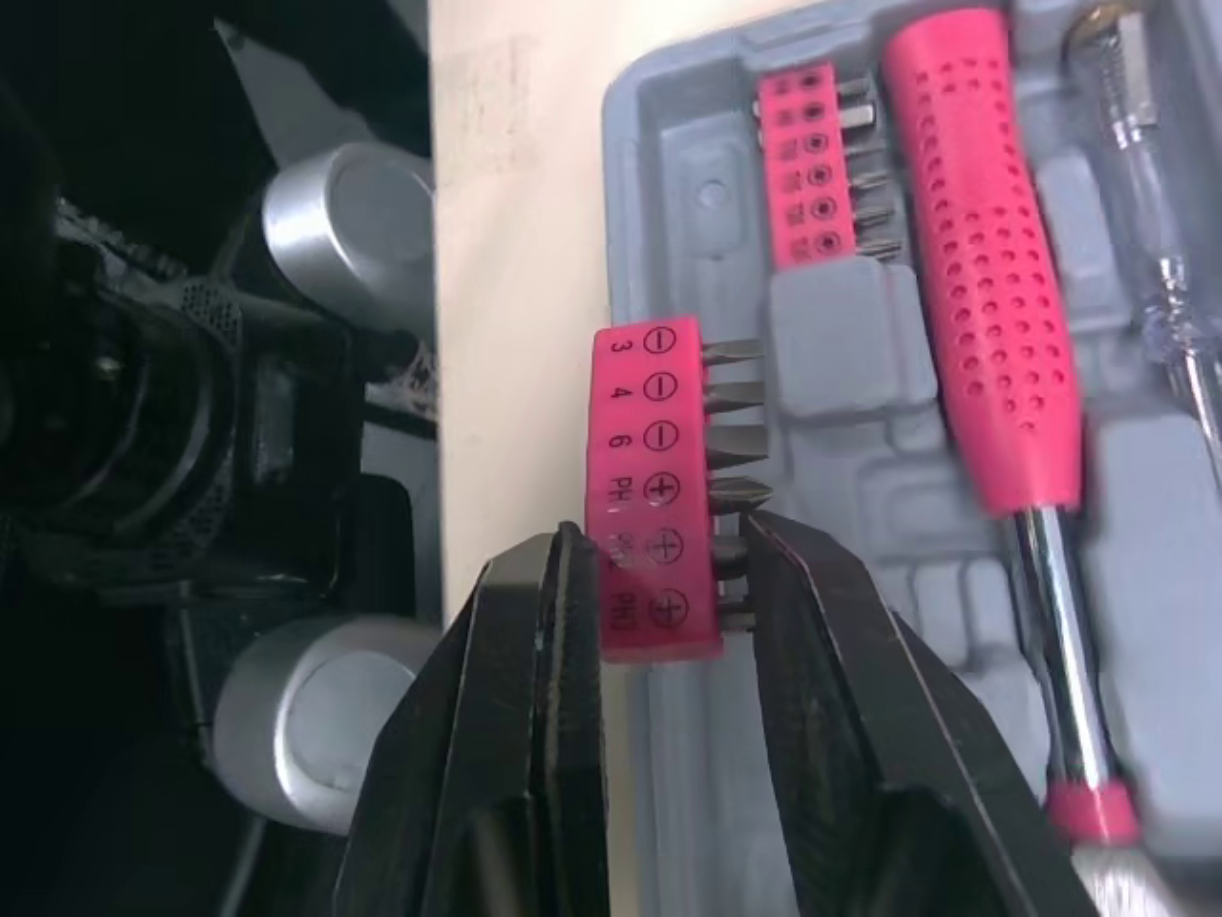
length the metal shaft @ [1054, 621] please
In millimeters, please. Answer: ~43 millimetres
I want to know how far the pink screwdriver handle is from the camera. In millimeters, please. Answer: ~129 millimetres
